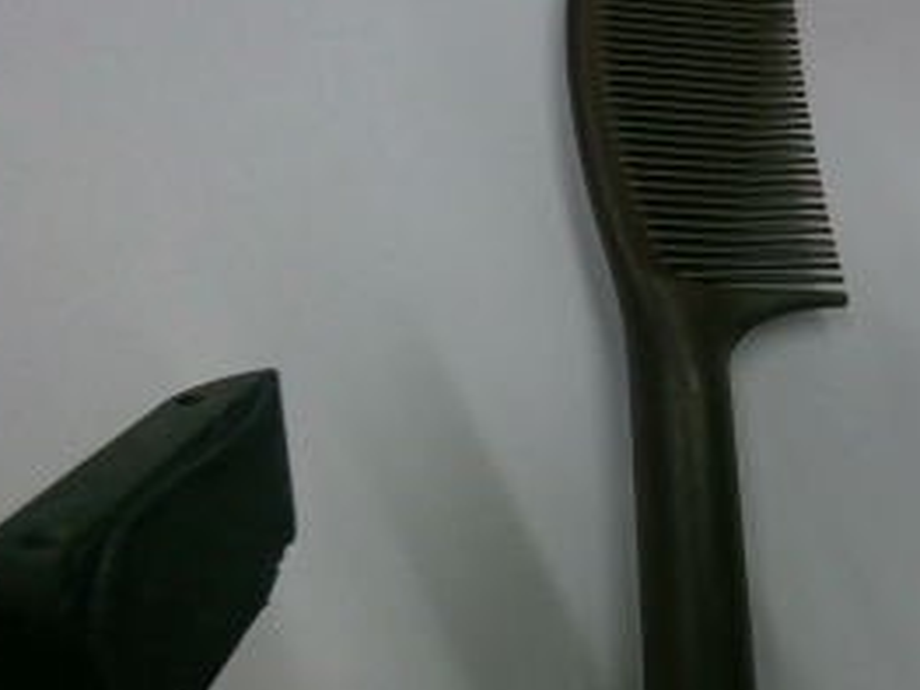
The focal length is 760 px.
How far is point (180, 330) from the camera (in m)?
0.14
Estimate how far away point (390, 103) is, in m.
0.16
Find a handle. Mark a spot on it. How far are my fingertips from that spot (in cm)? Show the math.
Where the fingertips would meet: at (636, 397), depth ≈ 11.2 cm
Handle: at (694, 562), depth ≈ 13.0 cm
Forward = object depth − fingertip depth = 13.0 − 11.2 = 1.8 cm
Right of the fingertips ≈ 1.1 cm
Down from the fingertips ≈ 2.9 cm
Straight-line distance = √(forward² + right² + down²) = √(1.8² + 1.1² + 2.9²) = 3.6 cm
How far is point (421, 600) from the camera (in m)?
0.14
